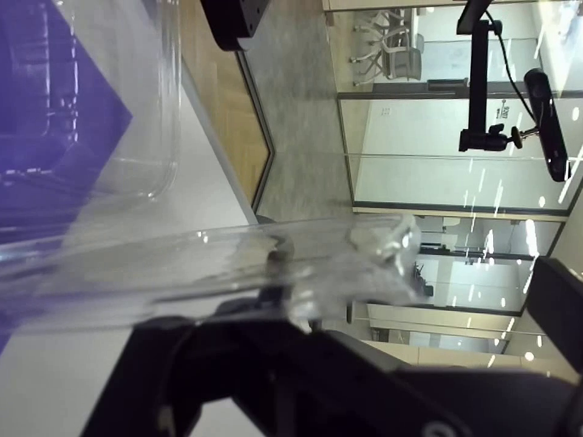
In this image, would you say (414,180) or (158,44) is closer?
(158,44)

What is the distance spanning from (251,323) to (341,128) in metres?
4.949

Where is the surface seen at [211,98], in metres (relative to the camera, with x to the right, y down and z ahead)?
(-0.353, -0.535, 2.018)

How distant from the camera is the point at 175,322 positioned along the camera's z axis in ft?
0.364

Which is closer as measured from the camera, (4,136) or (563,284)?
(563,284)

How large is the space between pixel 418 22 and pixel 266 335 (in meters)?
4.821

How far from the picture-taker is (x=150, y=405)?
0.279ft

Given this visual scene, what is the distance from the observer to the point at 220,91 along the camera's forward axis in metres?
2.110

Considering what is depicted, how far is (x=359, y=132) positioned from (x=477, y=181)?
148.8cm

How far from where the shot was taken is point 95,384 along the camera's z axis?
31.7 cm

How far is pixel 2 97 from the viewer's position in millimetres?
239

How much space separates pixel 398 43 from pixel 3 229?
464.6 centimetres

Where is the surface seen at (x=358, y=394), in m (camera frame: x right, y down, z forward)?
(0.012, 0.032, 0.079)

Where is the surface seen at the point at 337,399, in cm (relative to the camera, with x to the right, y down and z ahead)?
(0.8, 3.2, 7.9)

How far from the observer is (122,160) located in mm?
331

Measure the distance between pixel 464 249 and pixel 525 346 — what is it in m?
1.452

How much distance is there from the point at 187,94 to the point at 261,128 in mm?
2269

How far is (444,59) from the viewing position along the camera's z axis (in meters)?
4.439

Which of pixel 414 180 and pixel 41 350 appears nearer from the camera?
pixel 41 350

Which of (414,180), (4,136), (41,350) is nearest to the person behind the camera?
(4,136)

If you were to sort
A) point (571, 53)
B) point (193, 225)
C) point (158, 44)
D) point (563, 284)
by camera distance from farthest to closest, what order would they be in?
point (571, 53) → point (193, 225) → point (158, 44) → point (563, 284)

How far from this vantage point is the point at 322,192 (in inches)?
165.25

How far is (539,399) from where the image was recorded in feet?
0.276
